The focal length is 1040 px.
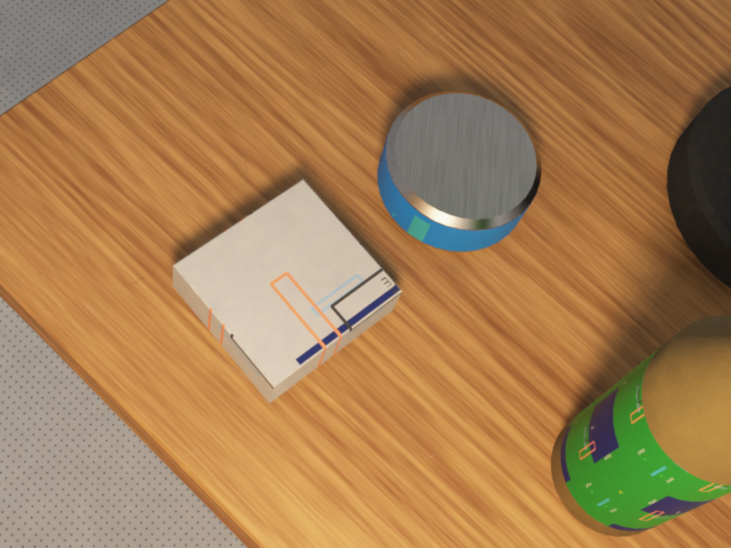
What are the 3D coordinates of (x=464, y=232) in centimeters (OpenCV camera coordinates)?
(5.1, -2.2, 53.9)

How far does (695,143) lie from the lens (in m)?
0.580

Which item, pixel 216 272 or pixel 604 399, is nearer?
pixel 604 399

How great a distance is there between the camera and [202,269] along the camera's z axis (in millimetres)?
506

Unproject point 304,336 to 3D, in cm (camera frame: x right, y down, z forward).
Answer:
(-2.9, 3.0, 50.1)

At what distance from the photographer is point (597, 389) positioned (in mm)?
545

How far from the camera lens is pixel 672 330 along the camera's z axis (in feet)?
1.862

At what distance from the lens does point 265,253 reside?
1.690 ft

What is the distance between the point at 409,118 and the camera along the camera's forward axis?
1.816 ft

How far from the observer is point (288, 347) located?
19.56 inches

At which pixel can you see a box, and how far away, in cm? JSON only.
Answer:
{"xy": [285, 289], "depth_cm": 50.9}

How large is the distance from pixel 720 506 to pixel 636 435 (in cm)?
13.4

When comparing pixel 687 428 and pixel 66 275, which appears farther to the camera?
pixel 66 275

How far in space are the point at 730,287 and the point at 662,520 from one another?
0.528ft

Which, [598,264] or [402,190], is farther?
[598,264]

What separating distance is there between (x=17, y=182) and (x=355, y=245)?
0.587 feet

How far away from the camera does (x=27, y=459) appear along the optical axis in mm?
1125

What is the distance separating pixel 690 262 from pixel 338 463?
235mm
